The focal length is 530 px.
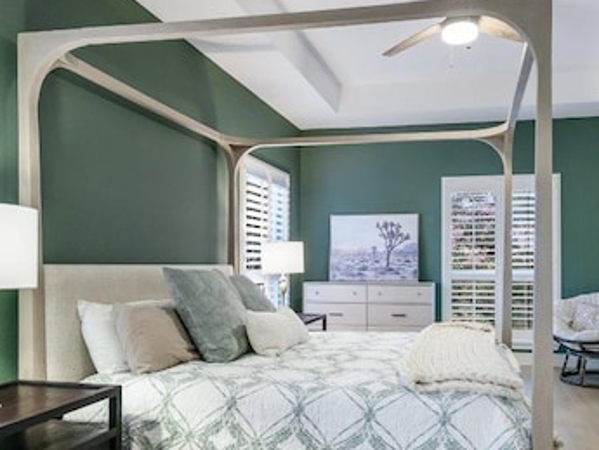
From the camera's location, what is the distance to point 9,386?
84.8 inches

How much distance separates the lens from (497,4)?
1.85 meters

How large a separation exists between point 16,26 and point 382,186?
411 cm

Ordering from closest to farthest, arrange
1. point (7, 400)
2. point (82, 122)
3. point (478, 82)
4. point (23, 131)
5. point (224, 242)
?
point (7, 400), point (23, 131), point (82, 122), point (224, 242), point (478, 82)

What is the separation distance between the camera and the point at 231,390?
2.12m

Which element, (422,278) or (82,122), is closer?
(82,122)

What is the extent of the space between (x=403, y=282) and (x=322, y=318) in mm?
1084

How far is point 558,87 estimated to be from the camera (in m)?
4.79

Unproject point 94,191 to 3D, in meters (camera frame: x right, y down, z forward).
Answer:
(-1.03, -0.16, 2.94)

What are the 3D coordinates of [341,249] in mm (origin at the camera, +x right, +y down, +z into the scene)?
(500, 286, 5985)

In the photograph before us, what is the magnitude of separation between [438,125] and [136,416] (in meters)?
4.62

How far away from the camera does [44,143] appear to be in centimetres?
262

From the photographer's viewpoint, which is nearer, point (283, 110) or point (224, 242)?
point (224, 242)

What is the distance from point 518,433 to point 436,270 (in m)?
4.09

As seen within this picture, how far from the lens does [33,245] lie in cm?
191

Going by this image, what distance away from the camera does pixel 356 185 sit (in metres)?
6.09

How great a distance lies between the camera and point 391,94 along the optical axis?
5.33 meters

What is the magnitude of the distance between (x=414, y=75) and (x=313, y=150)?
1.57 metres

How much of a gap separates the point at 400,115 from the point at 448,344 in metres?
3.47

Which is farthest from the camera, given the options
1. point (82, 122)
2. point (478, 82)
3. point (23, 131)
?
point (478, 82)

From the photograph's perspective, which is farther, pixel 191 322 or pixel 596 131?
pixel 596 131

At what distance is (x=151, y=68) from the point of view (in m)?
3.43

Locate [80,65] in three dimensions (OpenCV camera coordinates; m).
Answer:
(-0.96, -0.71, 2.61)
